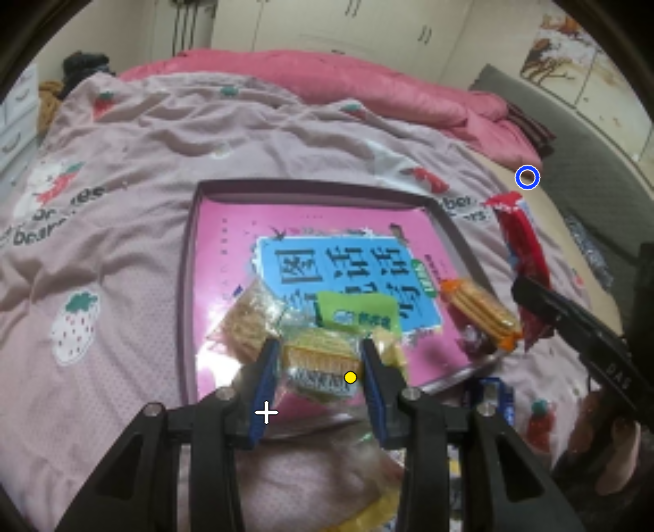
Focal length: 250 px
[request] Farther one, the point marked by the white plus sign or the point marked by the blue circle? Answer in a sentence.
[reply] It would be the point marked by the blue circle.
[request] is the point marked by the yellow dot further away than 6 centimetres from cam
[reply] yes
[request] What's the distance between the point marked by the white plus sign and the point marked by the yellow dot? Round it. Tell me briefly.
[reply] Just about 4 centimetres.
